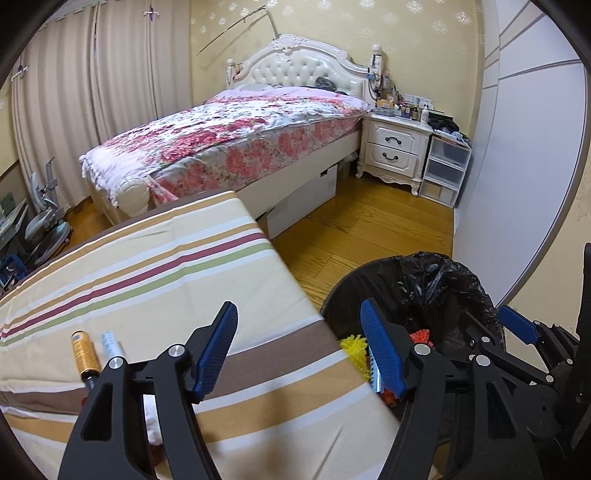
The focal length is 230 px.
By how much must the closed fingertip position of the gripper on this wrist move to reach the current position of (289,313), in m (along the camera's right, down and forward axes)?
(-0.007, 0.018, 0.046)

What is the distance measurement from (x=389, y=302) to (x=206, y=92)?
3499 mm

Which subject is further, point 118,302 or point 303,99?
point 303,99

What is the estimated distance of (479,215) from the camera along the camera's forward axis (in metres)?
0.777

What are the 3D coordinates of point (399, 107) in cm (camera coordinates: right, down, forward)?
(82.3, -115.0, 146.1)

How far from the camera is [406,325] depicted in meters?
0.304

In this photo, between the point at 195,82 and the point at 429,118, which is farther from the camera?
the point at 195,82

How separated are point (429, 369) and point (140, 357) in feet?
0.656

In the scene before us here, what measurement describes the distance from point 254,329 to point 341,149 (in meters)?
1.468

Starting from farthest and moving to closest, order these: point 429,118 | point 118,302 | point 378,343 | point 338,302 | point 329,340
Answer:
1. point 429,118
2. point 338,302
3. point 118,302
4. point 329,340
5. point 378,343

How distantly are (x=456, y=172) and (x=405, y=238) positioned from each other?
763mm

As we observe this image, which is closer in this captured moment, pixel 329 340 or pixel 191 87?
pixel 329 340

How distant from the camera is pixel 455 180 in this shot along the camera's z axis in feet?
4.452

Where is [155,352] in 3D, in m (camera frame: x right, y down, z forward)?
(-0.117, 0.086, 0.144)

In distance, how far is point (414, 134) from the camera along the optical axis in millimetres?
1315

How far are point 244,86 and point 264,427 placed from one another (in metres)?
2.717

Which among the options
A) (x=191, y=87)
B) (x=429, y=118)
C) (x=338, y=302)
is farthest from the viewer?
(x=191, y=87)

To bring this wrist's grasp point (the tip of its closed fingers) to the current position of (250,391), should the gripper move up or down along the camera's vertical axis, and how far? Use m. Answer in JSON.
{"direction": "down", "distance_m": 0.063}

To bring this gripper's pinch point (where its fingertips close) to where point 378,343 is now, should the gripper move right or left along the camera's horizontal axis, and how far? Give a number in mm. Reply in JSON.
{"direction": "right", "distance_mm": 36}

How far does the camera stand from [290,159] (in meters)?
0.980

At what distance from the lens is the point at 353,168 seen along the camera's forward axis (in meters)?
1.775

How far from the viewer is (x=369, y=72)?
1.434m

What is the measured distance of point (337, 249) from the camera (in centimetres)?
116.2

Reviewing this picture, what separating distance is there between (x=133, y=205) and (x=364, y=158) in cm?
162.7

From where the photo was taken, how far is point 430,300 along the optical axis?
0.290 metres

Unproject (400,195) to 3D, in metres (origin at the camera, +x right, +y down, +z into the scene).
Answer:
(0.782, -0.402, 1.590)

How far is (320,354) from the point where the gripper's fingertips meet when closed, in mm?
49
